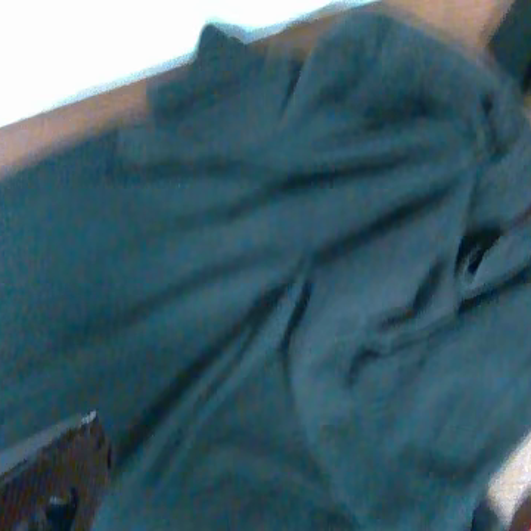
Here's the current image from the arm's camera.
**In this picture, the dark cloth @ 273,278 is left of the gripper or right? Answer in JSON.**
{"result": "left"}

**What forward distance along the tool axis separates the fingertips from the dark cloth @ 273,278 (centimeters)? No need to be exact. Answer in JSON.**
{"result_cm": 24}

